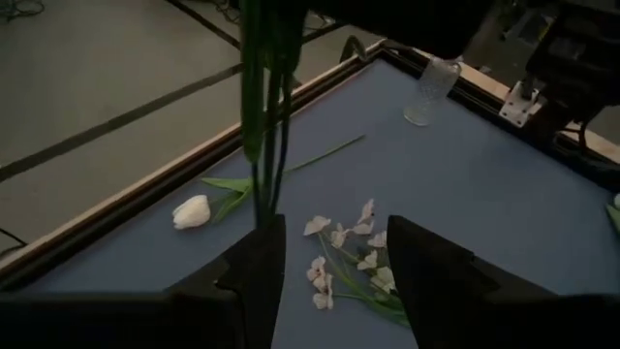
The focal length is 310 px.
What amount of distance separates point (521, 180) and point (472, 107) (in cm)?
19.2

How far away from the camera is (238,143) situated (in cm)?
46.5

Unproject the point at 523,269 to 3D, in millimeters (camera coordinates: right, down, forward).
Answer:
(294, 127, 431)

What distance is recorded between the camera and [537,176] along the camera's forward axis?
56.4cm

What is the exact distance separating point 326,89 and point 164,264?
416 millimetres

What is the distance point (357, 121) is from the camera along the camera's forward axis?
1.844ft

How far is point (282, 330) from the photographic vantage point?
323mm

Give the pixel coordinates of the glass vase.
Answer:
[432, 87]

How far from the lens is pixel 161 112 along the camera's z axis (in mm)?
1641

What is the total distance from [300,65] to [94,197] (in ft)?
4.946

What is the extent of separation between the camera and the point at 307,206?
42.7 centimetres

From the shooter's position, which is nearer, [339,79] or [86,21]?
[339,79]

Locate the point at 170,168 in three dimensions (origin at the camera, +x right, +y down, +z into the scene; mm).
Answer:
(-183, -12, 403)

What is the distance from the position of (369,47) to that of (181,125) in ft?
3.975

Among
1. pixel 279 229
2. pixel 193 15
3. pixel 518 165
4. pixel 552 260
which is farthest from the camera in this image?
pixel 193 15

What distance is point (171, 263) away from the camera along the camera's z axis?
1.127 feet

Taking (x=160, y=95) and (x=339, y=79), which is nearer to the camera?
(x=339, y=79)

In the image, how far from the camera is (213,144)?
1.447 feet
